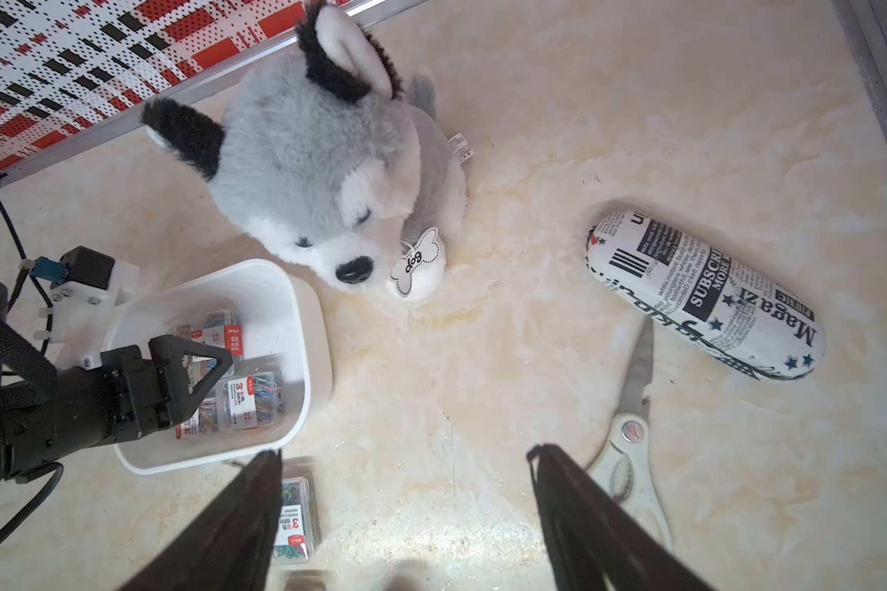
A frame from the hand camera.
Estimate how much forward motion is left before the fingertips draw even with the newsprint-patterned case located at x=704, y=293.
15.6 centimetres
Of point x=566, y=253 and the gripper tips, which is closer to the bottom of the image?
the gripper tips
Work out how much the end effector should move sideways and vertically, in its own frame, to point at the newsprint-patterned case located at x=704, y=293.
right 21.4 centimetres and down 2.9 centimetres
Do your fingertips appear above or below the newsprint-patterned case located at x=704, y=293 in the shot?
below
